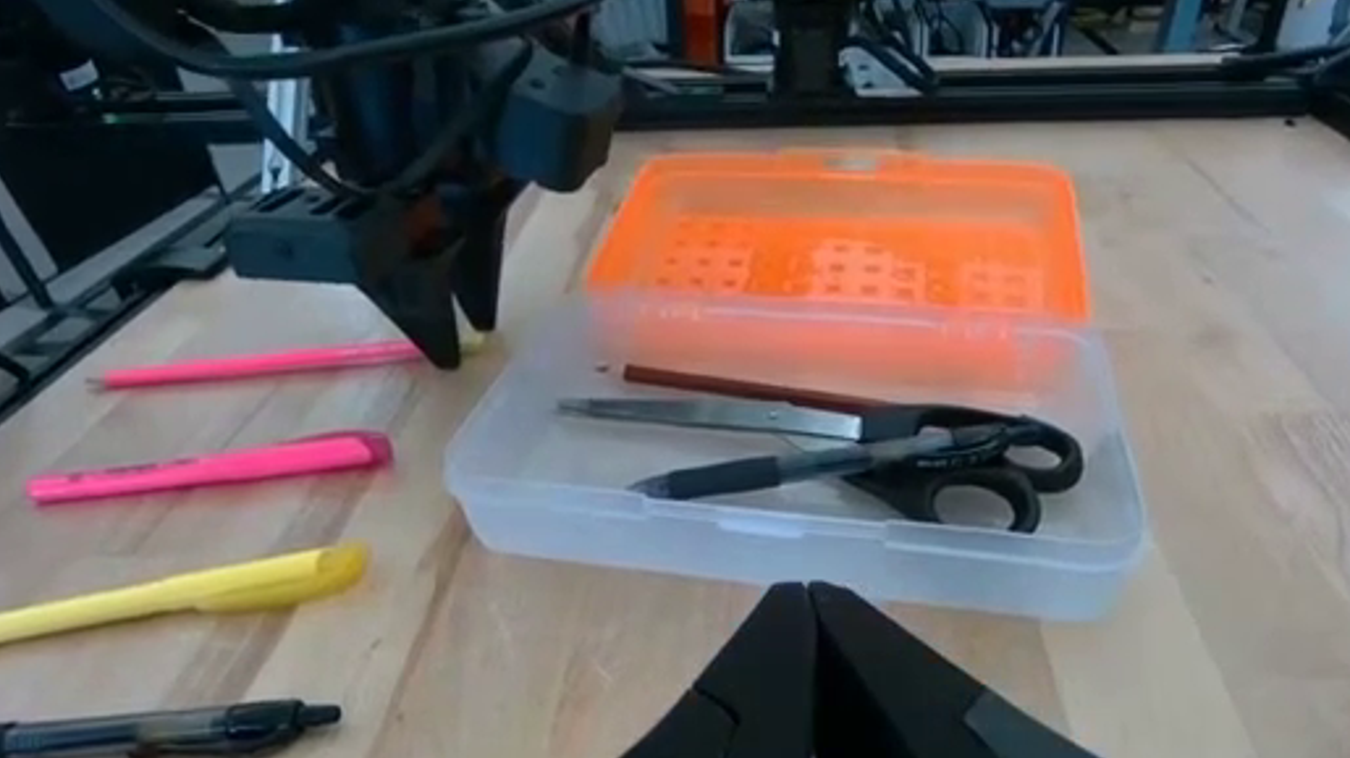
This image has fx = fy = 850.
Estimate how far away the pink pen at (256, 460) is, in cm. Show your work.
Actual size ≈ 13.6 cm
Endpoints: (26, 486), (391, 446)
Apparent size = √((391 - 26)² + (486 - 446)²) = 367 px
Depth = focal length × actual size / apparent size = 850 × 13.6 / 367 = 31.5 cm
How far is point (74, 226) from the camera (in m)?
2.358
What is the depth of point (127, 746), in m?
0.229
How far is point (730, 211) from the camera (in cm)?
44.7
